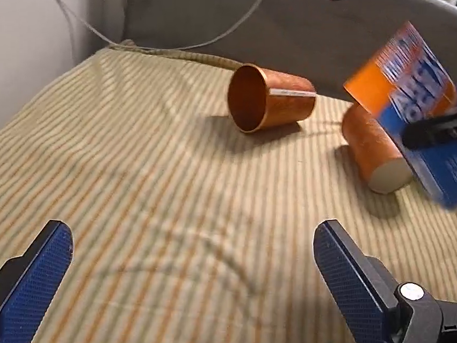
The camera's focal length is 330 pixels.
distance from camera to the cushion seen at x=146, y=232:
22.2 centimeters.
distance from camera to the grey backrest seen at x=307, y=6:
45.1 centimeters.
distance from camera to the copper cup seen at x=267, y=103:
30.7 centimeters.
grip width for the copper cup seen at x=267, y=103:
6.1 centimeters.
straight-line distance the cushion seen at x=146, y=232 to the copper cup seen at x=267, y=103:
16.5 centimeters.
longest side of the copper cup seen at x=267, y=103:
9.7 centimeters.
